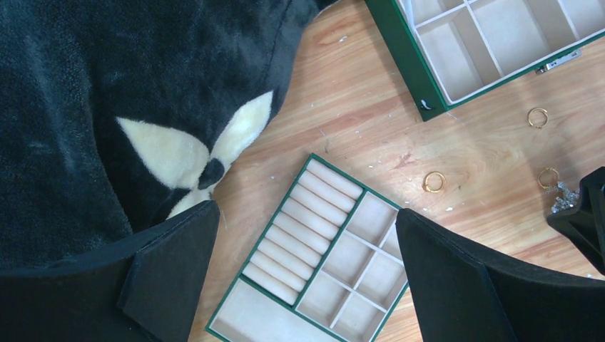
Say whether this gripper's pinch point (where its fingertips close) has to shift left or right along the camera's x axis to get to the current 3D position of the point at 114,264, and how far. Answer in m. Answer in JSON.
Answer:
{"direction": "left", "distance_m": 0.045}

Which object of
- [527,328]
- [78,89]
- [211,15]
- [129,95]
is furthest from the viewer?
[211,15]

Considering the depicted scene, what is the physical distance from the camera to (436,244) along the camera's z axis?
10.3cm

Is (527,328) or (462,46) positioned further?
(462,46)

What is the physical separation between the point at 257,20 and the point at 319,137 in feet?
0.454

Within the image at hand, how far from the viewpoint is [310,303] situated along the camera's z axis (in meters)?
0.326

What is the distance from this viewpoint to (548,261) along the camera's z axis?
12.93 inches

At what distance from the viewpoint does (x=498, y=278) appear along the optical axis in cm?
7.0

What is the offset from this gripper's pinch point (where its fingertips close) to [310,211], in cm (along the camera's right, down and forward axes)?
(0.3, 2.1, 17.1)

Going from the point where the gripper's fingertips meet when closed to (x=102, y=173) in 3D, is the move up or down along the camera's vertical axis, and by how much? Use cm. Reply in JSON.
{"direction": "up", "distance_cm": 1.9}

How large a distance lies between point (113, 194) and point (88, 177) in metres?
0.017

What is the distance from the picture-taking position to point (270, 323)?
0.333 m

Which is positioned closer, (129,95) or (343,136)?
(129,95)

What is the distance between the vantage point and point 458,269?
87mm

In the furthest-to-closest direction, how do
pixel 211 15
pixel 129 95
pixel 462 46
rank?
pixel 462 46
pixel 211 15
pixel 129 95

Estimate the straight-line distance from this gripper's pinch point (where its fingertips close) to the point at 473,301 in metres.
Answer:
0.084

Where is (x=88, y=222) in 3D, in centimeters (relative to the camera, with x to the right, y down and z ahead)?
(-12.8, 2.8, 17.8)

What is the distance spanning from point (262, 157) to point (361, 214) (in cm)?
12.3

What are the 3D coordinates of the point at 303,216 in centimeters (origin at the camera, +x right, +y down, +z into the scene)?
(-0.5, 4.4, 32.0)

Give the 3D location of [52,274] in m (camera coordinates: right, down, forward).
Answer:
(-0.048, 0.019, 0.057)

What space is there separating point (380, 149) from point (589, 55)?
24.6 centimetres

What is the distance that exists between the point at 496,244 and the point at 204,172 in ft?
1.012

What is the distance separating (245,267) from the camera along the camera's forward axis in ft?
1.050

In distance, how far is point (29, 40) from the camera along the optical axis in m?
0.143

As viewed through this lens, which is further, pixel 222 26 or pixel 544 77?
pixel 544 77

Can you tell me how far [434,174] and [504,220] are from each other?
0.090 meters

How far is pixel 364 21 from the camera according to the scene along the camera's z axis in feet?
1.100
